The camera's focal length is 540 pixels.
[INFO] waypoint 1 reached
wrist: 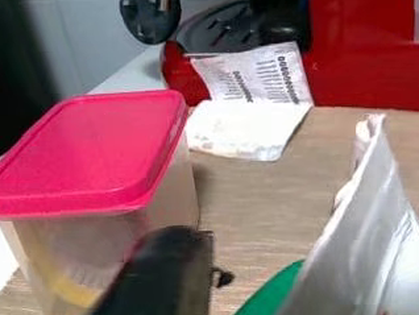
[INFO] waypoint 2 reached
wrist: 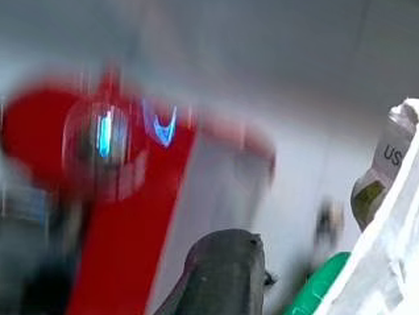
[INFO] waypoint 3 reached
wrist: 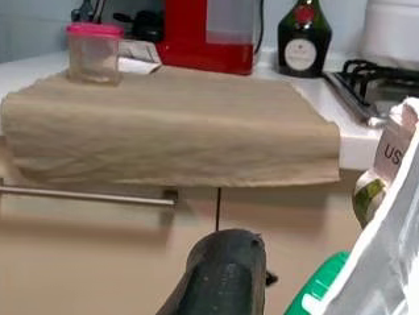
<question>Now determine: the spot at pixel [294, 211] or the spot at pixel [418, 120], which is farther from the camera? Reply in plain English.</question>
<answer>My answer is the spot at pixel [294, 211].</answer>
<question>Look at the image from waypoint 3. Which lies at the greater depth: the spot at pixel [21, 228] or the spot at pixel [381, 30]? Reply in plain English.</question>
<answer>The spot at pixel [381, 30] is the more distant one.</answer>
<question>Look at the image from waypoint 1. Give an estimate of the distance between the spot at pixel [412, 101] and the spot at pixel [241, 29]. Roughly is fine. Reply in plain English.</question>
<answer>Around 160 millimeters, point to point.</answer>
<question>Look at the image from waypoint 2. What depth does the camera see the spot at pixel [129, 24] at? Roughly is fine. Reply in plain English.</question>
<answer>I'd estimate 743 millimeters.</answer>
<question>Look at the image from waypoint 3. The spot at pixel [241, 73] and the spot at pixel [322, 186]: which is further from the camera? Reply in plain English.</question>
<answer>Looks like the spot at pixel [241, 73].</answer>
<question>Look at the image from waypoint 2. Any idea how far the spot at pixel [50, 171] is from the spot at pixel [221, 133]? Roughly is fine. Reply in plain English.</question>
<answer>~153 millimeters</answer>
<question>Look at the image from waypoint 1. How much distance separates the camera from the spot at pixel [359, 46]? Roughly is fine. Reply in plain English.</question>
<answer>It's 337 millimeters away.</answer>
